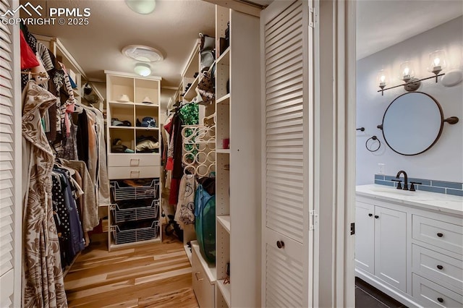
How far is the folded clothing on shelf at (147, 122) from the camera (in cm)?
303.1
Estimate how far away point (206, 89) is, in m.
1.664
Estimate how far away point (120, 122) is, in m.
2.910
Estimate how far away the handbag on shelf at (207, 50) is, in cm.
180.5
